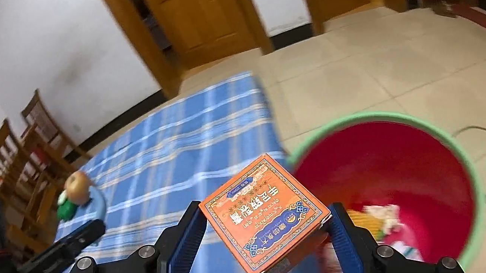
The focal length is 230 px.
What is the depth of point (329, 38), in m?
1.59
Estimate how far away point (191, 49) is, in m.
1.97
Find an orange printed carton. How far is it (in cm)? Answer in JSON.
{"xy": [268, 219], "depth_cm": 9.6}
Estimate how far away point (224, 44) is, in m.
1.90
